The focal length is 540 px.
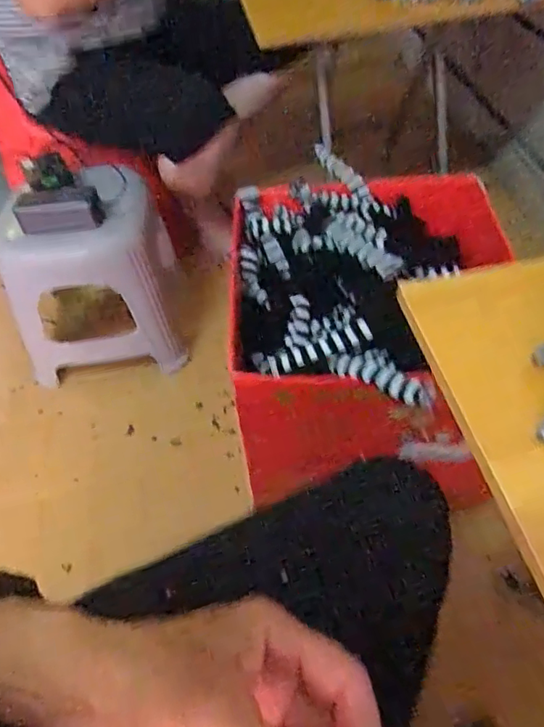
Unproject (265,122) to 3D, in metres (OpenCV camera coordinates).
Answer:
(-0.014, -0.537, 1.187)

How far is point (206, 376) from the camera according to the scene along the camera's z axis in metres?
1.009

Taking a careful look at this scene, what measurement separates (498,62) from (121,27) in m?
0.794

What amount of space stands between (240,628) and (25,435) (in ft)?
3.210

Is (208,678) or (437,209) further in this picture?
(437,209)

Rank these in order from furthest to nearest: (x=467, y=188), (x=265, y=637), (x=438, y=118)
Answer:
(x=438, y=118), (x=467, y=188), (x=265, y=637)

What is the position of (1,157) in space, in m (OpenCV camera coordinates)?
(-0.717, -0.543, 1.380)

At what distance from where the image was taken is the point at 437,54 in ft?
3.878

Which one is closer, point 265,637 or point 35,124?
point 265,637

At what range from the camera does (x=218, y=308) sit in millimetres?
1020

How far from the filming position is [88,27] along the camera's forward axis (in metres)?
0.998

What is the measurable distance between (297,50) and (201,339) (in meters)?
0.602

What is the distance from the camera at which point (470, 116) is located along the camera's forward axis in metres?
1.248

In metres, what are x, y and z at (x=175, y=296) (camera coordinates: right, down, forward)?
(-0.187, -0.129, 1.030)

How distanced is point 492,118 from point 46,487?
1242 mm

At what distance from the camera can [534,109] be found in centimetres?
117.8

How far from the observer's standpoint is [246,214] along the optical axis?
81.4 centimetres

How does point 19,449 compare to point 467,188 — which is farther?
point 19,449

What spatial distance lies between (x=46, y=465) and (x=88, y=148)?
2.211 ft

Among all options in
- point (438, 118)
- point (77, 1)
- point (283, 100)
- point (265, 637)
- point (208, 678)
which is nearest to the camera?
point (208, 678)

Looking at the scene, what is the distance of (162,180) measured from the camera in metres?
1.019

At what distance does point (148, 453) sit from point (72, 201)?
46.2 cm

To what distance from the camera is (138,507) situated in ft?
3.281
